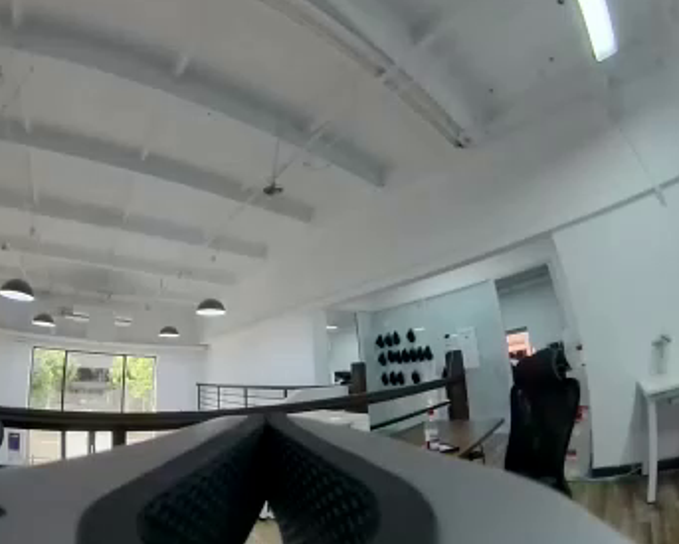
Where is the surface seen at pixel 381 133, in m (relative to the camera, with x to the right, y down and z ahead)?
(0.498, -1.529, 3.182)

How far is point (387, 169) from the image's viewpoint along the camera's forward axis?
12.534 ft

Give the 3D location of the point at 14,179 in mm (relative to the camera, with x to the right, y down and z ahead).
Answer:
(-4241, -1297, 2410)

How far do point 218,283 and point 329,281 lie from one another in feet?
9.627

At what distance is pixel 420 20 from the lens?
189.9 cm

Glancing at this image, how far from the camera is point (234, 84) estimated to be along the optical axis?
2.283 m

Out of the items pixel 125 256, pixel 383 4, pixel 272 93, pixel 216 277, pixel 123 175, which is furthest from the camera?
pixel 216 277

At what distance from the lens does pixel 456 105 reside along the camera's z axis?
8.577ft

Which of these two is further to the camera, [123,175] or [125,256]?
[125,256]

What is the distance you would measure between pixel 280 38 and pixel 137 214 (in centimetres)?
349.4

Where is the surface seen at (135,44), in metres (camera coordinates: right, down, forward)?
(-1.519, -1.849, 1.646)

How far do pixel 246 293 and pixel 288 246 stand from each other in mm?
1557

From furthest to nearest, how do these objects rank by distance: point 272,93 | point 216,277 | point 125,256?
point 216,277, point 125,256, point 272,93

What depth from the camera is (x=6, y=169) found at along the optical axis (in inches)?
87.62

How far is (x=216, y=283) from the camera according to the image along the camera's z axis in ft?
19.793

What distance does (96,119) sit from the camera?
7.304 feet

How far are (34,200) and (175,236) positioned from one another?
7.578ft

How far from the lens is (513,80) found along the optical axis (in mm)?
2439

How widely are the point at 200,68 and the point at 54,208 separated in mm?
3305

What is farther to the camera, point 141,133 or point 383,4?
point 141,133

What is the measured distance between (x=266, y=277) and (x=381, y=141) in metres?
3.416

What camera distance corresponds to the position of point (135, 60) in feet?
5.751
